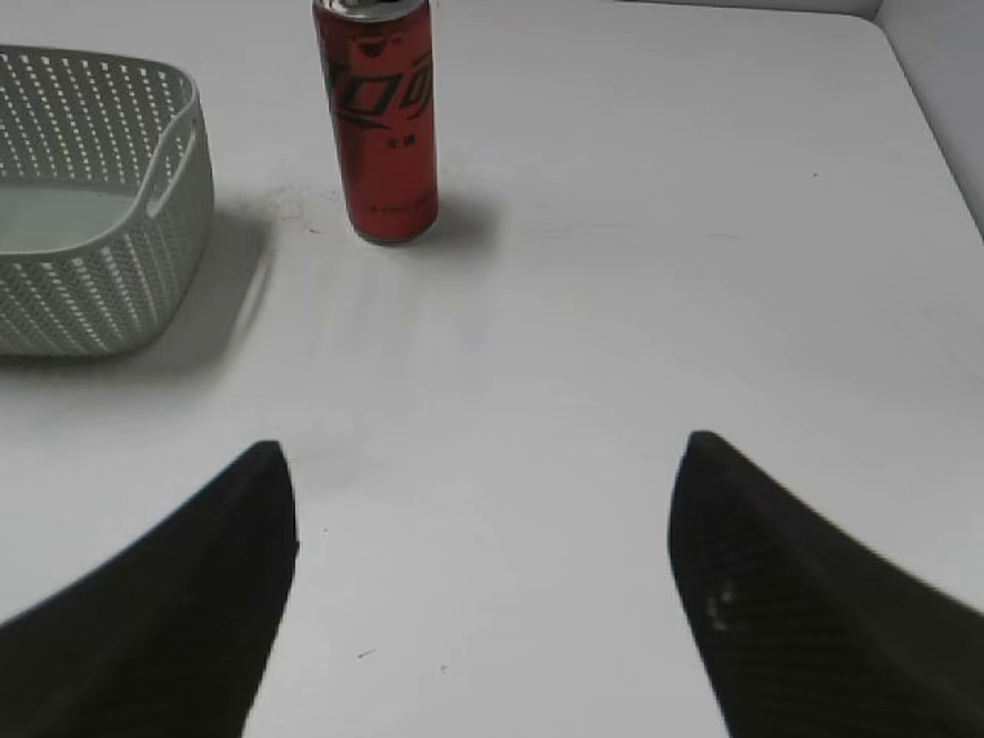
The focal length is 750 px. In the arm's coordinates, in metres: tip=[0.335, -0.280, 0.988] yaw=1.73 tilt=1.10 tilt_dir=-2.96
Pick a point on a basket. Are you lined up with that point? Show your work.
Basket: pixel (108, 196)
Spot straight below the gripper: below the image
Gap right in the image ≈ -0.229 m
Gap up in the image ≈ 0.302 m
Image right, in the arm's axes = (cos(yaw), sin(yaw)) = (cos(1.73), sin(1.73)) = (-0.159, 0.987)
Image up, in the arm's axes = (-sin(yaw), cos(yaw)) = (-0.987, -0.159)
Move = gap right · image right + gap up · image up = -0.229 · (-0.159, 0.987) + 0.302 · (-0.987, -0.159) = (-0.262, -0.274) m
Goal = tip + move = (0.335, -0.280) + (-0.262, -0.274) = (0.073, -0.554) m
Length of the move = √((-0.262)² + (-0.274)²) = 0.379 m
Lined up (within 0.02 m)? 0.379 ≥ 0.02, so no
